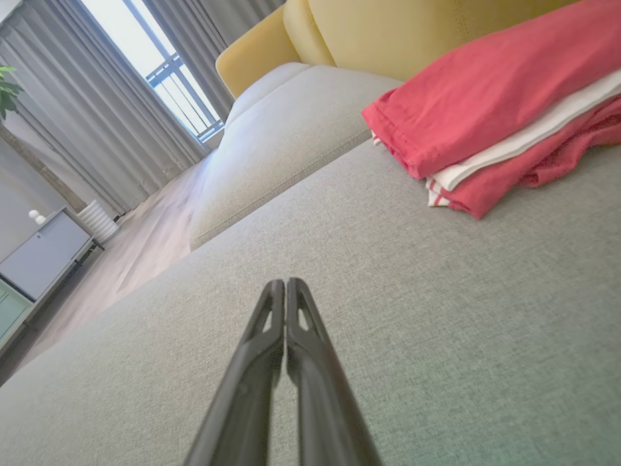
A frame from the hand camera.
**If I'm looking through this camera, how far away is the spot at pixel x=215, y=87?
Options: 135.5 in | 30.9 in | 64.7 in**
135.5 in

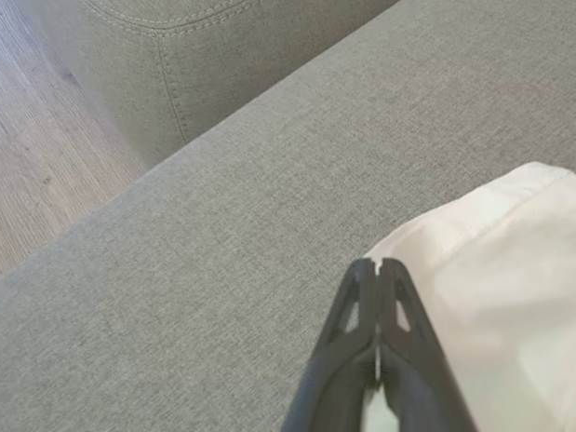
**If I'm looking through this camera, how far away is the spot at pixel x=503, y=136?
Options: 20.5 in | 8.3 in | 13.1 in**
8.3 in

